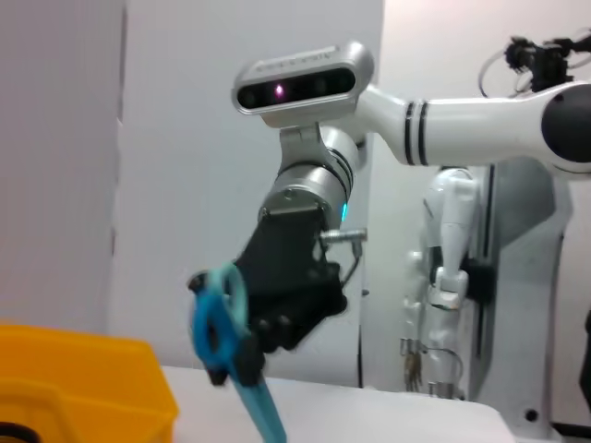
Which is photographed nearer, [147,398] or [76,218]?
[147,398]

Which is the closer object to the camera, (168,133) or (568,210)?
(168,133)

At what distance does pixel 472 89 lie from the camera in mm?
2470

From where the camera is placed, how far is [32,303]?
708 millimetres

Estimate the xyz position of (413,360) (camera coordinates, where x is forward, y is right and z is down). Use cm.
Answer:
(237.0, 52.0, 57.5)

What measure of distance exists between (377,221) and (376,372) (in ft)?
2.22

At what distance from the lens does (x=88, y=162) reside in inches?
32.07

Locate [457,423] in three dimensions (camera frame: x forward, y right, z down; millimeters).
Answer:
(713, 211, 251)

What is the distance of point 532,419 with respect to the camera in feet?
6.35

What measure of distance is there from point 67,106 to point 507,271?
1.70 metres

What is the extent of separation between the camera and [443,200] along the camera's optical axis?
1.97 meters

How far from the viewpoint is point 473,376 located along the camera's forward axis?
198.6cm

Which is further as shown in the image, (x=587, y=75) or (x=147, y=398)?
(x=587, y=75)

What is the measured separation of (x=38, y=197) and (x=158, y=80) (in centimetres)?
28.9

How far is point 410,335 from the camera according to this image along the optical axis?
7.848ft

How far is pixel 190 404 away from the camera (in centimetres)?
71.7

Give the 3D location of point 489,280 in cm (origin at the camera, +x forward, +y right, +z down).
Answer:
(199.0, 70.5, 19.9)

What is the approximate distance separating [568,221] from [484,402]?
2.305 ft

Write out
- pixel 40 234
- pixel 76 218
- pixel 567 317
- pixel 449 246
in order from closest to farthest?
pixel 40 234, pixel 76 218, pixel 449 246, pixel 567 317

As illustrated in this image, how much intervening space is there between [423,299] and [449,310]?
51.9 centimetres

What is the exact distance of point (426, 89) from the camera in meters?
2.50

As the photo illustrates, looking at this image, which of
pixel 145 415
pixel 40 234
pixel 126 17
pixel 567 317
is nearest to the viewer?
pixel 145 415

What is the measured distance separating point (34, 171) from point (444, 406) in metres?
0.61
